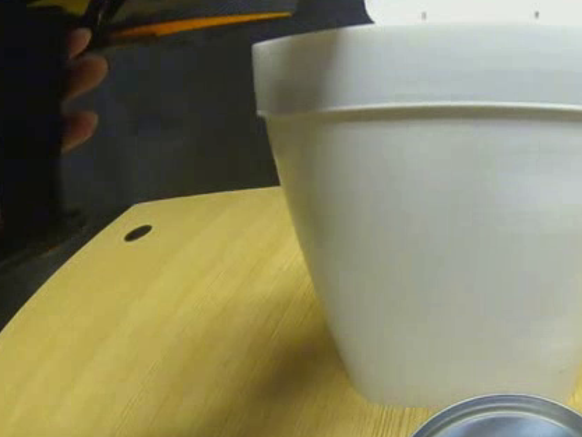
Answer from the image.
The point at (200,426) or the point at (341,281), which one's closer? the point at (341,281)
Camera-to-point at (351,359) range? ~0.271 meters
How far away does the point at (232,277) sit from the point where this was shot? ~0.497 meters
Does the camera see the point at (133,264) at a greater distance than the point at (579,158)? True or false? true
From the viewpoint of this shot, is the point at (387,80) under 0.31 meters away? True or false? true
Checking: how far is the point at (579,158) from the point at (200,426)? ~0.319 meters
